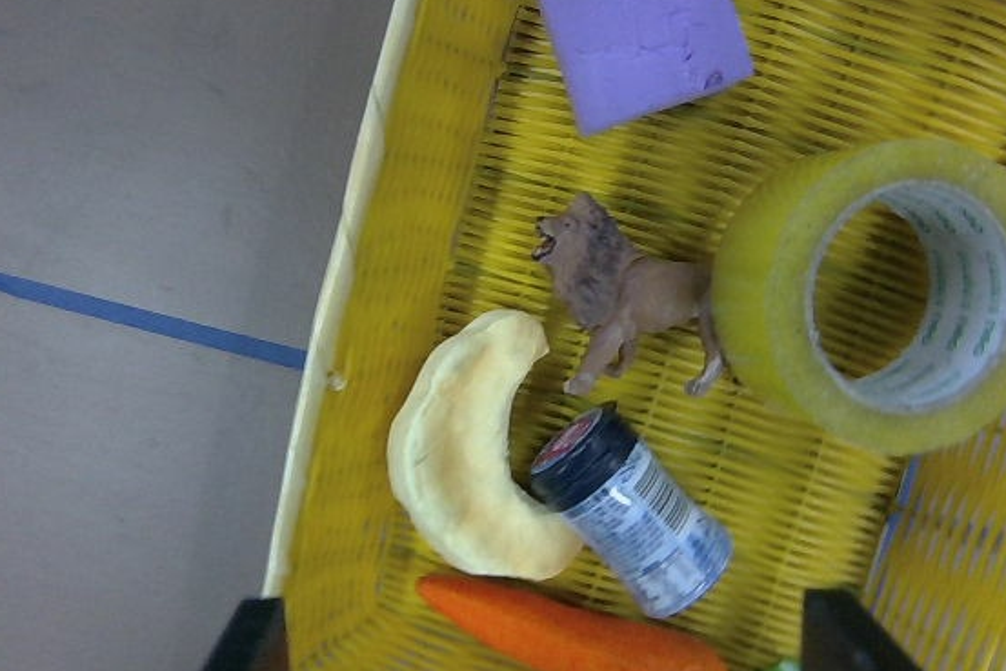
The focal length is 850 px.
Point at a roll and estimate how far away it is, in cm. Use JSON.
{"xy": [975, 348], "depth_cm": 31.0}
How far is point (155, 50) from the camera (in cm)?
38.7
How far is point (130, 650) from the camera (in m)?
0.431
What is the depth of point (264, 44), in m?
0.379
